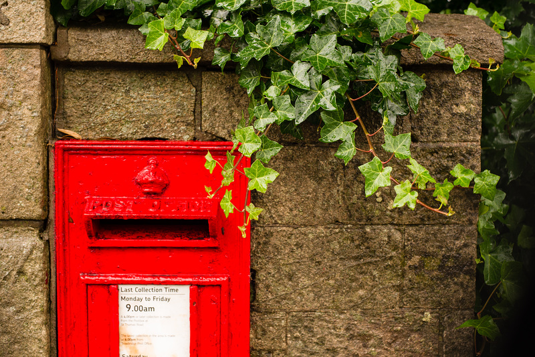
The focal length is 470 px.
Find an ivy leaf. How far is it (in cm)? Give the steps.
Position in the image: (494, 260)
Edges: (489, 284), (501, 241)
Size in pixels = sqrt((501 - 489)**2 + (284 - 241)**2) = 45 px
Real size ~ 6.7 cm
Distance from the camera = focal length * real size / size in pixels = 470 * 6.7 / 45 = 70.0 cm
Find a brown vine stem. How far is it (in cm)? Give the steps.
Position in the image: (362, 125)
Edges: (346, 93), (376, 155)
Size in pixels = sqrt((376 - 346)**2 + (155 - 93)**2) = 69 px
Real size ~ 9.0 cm
Distance from the camera = focal length * real size / size in pixels = 470 * 9.0 / 69 = 61.3 cm
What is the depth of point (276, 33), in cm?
56.7
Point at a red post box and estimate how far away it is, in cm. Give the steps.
Position in the image: (149, 252)
Edges: (113, 143), (181, 356)
Size in pixels = sqrt((181 - 113)**2 + (356 - 143)**2) = 224 px
Real size ~ 30.8 cm
Distance from the camera = focal length * real size / size in pixels = 470 * 30.8 / 224 = 64.6 cm
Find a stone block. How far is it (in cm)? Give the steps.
Position in the image: (326, 267)
Edges: (253, 267), (401, 267)
Size in pixels = 401 - 253 = 148 px
Real size ~ 21.3 cm
Distance from the camera = focal length * real size / size in pixels = 470 * 21.3 / 148 = 67.6 cm
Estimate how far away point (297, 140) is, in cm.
65.8
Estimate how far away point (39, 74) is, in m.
0.626
